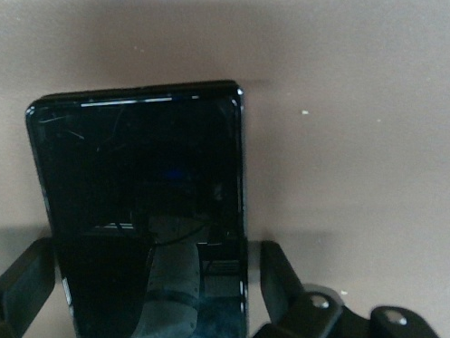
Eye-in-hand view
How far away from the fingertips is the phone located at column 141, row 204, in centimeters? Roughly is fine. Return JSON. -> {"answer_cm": 5}
